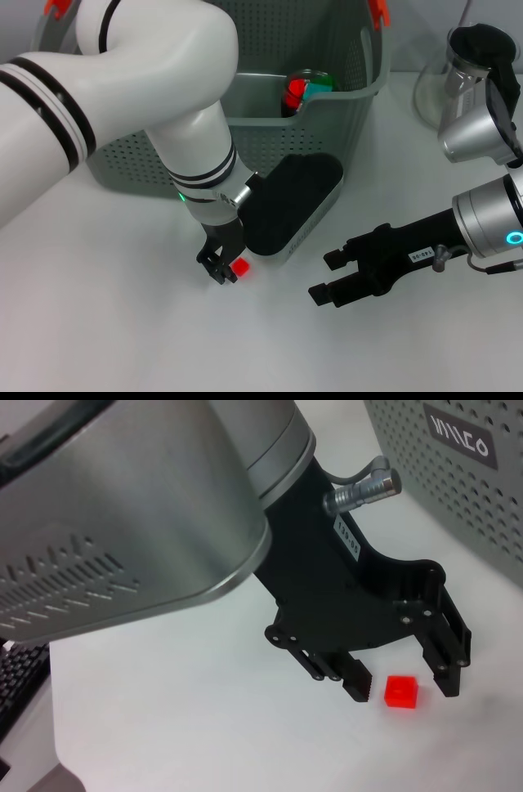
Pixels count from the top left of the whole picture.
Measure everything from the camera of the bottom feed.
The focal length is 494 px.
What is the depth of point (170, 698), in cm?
36.5
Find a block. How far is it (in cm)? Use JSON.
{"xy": [402, 690], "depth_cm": 27.8}
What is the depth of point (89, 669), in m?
0.429
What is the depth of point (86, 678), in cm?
42.2
